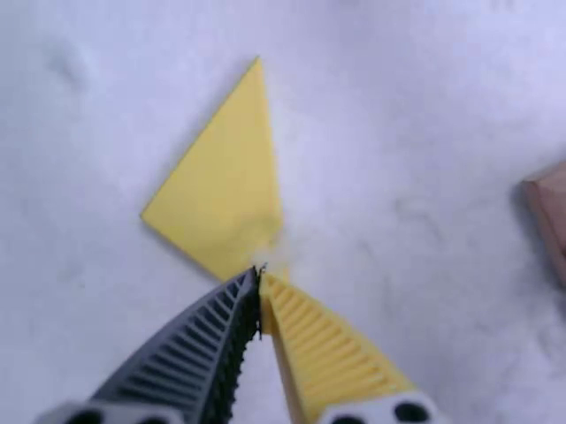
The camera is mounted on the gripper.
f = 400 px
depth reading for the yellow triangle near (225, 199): 0.140 m
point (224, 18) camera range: 0.140 m
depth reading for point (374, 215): 0.148 m
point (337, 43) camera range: 0.141 m
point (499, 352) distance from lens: 0.153 m
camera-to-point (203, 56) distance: 0.141 m
